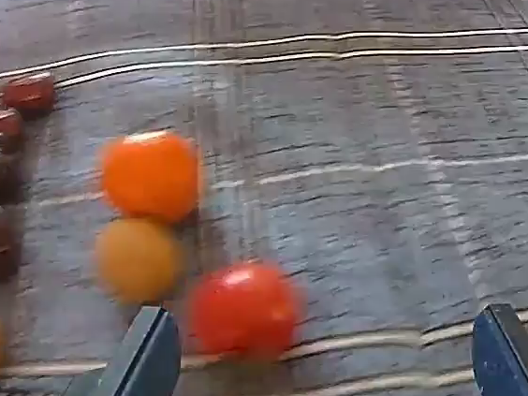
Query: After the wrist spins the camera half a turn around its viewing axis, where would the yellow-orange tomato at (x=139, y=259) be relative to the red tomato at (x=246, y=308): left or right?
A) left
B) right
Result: B
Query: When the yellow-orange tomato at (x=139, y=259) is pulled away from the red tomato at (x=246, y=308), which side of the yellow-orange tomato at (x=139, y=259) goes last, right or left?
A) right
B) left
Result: A
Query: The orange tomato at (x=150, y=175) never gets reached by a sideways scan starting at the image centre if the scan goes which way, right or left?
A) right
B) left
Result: A
